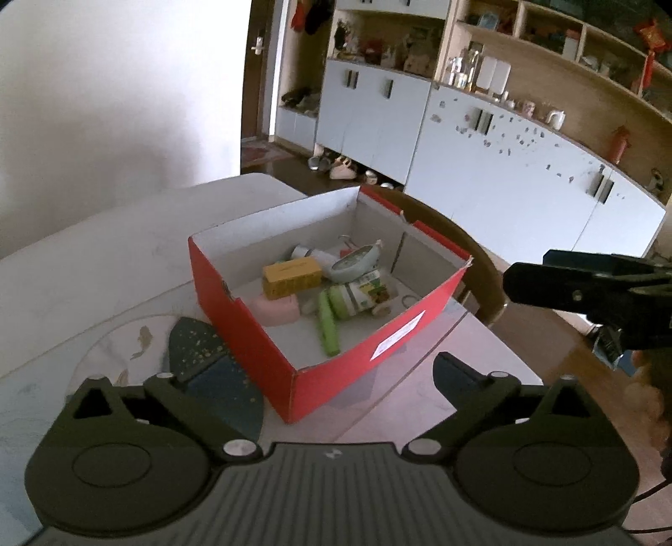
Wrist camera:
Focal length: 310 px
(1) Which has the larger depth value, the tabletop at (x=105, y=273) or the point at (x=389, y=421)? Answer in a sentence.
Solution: For the tabletop at (x=105, y=273) versus the point at (x=389, y=421), the deeper object is the tabletop at (x=105, y=273).
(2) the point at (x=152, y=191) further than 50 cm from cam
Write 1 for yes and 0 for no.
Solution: 1
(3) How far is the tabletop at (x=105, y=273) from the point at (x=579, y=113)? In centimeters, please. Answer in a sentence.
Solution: As the crow flies, the tabletop at (x=105, y=273) to the point at (x=579, y=113) is 228.4 cm.
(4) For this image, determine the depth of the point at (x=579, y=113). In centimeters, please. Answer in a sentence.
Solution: The photo places the point at (x=579, y=113) at a depth of 127.0 cm.
